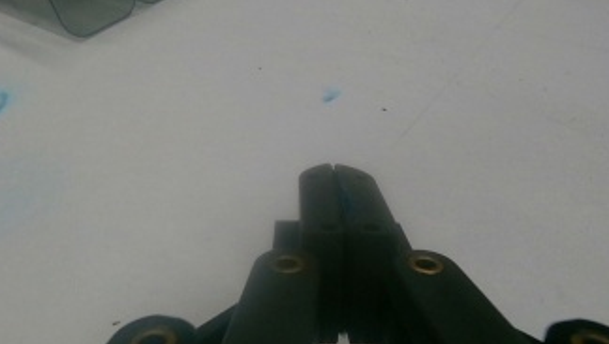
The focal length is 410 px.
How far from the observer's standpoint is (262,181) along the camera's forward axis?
17.6 cm

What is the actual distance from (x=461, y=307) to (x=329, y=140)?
0.138 m

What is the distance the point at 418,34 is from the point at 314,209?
210 millimetres

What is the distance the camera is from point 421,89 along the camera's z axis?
218 mm

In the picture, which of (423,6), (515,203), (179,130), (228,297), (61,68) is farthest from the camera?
(423,6)

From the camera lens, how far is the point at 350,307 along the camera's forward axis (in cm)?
7.8

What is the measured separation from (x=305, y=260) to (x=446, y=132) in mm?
141

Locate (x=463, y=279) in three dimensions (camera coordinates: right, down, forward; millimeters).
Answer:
(26, 18, 67)

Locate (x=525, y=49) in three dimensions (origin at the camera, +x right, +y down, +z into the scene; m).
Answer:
(0.130, -0.072, 0.243)

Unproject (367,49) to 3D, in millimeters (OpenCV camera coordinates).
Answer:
(38, -74, 251)

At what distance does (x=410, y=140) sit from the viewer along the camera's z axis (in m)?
0.190

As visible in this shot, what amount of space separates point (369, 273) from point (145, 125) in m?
0.167

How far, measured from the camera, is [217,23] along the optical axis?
0.945 feet

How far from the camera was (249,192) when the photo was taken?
0.563ft

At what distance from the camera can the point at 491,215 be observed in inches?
6.19

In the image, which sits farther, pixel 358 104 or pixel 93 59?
pixel 93 59

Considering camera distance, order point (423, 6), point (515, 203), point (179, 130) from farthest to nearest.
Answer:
point (423, 6) → point (179, 130) → point (515, 203)

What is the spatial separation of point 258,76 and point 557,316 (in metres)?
0.182

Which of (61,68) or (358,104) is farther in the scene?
(61,68)

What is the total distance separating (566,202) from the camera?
0.525ft

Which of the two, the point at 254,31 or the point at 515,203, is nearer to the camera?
the point at 515,203

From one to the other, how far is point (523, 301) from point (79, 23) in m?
0.300

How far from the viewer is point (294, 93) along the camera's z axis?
0.222m
